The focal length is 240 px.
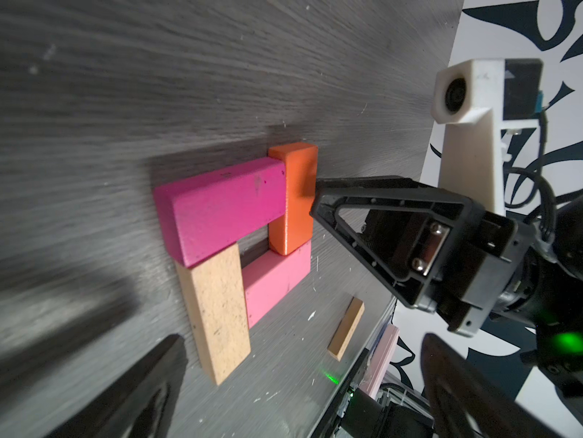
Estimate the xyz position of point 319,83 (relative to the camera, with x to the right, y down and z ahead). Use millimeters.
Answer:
(18, -80, 151)

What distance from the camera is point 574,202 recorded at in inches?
5.61

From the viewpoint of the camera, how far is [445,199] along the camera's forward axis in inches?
4.84

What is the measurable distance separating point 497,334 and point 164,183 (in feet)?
2.357

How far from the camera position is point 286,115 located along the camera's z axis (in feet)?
0.450

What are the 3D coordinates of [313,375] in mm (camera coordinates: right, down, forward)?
(28, 179, 306)

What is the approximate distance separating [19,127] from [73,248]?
34 millimetres

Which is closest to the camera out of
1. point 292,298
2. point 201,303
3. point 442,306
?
point 201,303

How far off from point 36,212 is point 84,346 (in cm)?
4.9

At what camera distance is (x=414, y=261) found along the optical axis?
13.3 cm

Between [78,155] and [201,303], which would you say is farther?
[201,303]

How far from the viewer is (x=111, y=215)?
85 millimetres

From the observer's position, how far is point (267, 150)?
134 mm

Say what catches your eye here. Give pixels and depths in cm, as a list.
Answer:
- tan block (219, 311): 12.1 cm
- light pink block (273, 288): 15.3 cm
- magenta block (224, 209): 10.4 cm

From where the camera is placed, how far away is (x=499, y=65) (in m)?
0.120

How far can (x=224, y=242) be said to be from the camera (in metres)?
0.110

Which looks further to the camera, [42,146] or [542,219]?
[542,219]

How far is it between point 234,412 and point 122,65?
0.207 meters
